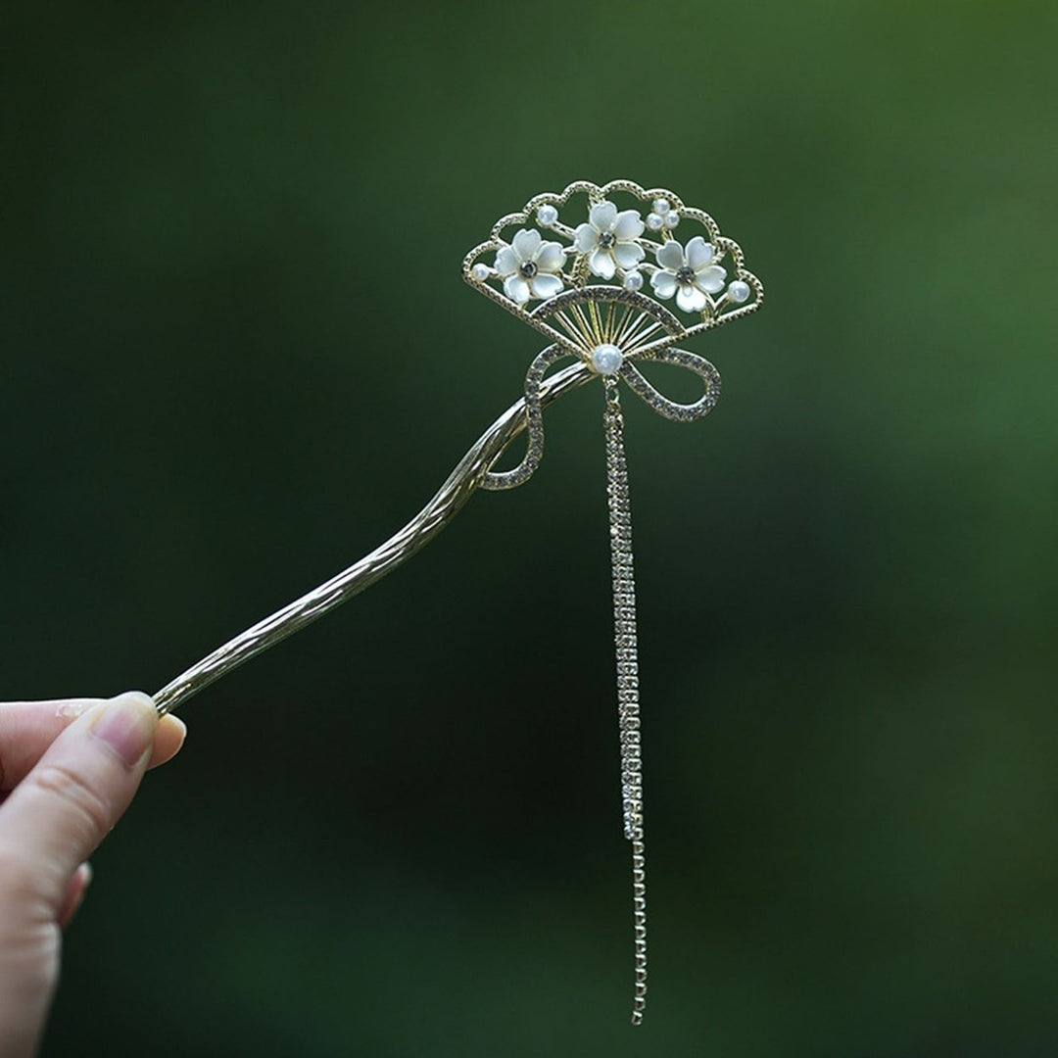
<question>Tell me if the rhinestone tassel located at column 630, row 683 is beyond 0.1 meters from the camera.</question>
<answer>Yes.</answer>
